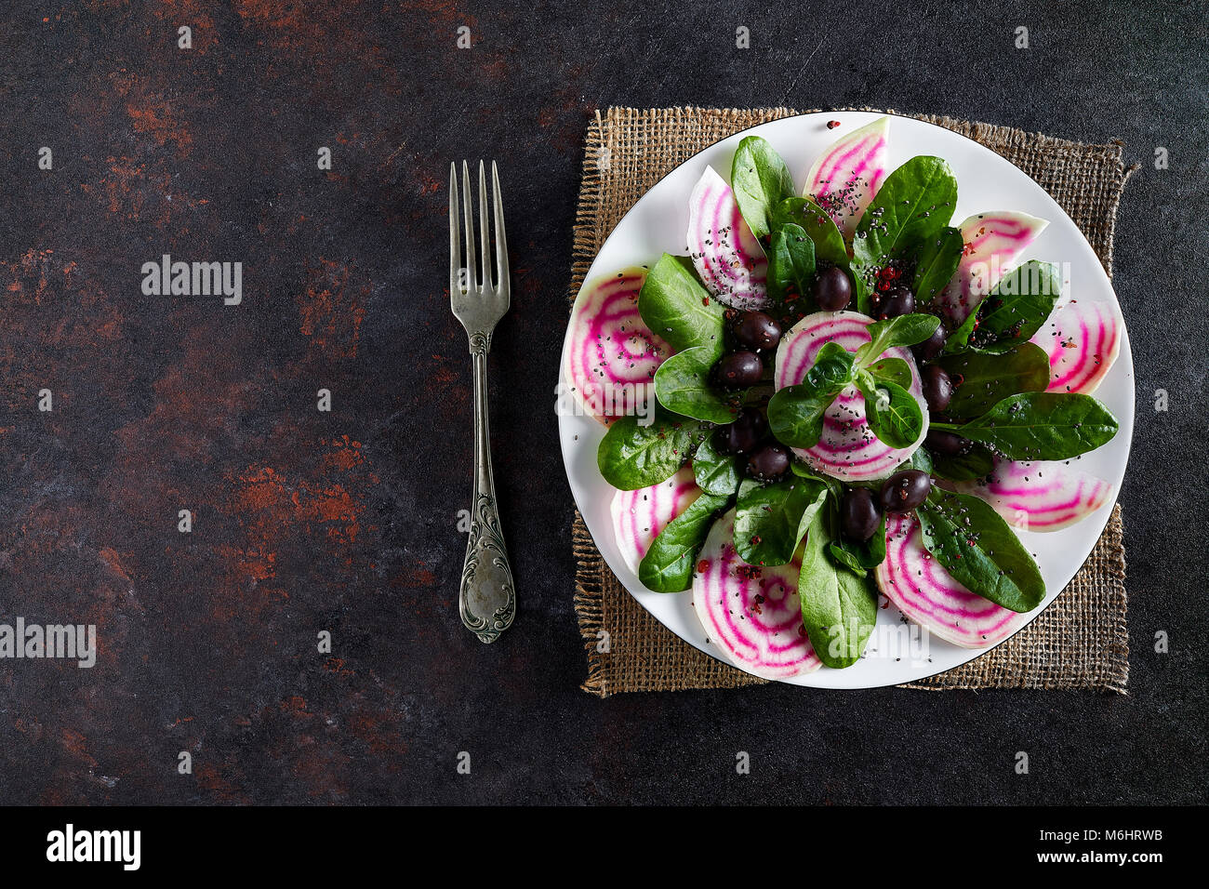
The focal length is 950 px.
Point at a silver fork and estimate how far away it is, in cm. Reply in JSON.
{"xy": [479, 325], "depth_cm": 43.0}
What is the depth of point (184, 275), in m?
0.45
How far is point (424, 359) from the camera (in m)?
0.44
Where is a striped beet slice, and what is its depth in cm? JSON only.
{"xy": [1039, 494], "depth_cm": 36.4}
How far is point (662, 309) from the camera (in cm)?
34.5
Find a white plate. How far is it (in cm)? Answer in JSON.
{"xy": [975, 198], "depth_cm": 37.5}
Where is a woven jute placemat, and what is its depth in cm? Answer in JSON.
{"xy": [672, 659], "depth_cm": 42.9}
